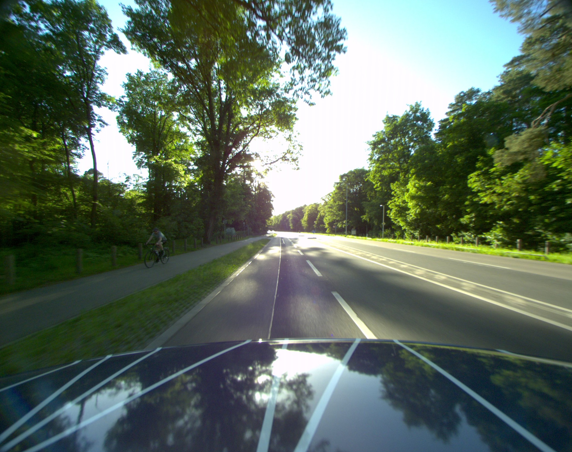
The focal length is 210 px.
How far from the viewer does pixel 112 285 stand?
6.46 metres

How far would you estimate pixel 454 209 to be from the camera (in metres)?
23.0

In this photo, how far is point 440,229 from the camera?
77.6ft

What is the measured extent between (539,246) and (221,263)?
777 inches

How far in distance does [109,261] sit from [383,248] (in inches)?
697

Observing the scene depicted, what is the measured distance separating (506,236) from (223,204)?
22.8 metres

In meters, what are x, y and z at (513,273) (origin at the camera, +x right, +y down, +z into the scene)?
(7.98, 1.67, 7.37)

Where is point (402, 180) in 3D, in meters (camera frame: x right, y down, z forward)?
(16.14, -6.23, 29.70)

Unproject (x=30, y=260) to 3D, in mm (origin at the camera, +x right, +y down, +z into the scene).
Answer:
(-9503, 1286, 7883)

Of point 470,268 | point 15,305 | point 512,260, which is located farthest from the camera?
point 512,260

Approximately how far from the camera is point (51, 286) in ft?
20.1

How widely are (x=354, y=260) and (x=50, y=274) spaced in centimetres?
1221

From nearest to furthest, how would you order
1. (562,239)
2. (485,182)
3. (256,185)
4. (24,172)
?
1. (24,172)
2. (562,239)
3. (485,182)
4. (256,185)

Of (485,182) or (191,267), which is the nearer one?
(191,267)

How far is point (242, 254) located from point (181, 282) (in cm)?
727

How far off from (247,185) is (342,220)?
108 ft

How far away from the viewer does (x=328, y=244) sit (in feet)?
77.4

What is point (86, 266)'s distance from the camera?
8.53 meters

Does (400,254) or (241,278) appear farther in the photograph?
(400,254)

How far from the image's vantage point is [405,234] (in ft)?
105

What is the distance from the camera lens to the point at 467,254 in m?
13.0

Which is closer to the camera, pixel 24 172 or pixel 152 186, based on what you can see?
pixel 24 172

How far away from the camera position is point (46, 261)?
8117 mm
